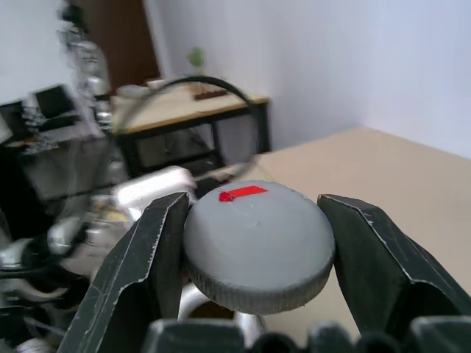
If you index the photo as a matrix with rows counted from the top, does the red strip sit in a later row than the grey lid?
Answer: no
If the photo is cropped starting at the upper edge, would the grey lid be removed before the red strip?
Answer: no
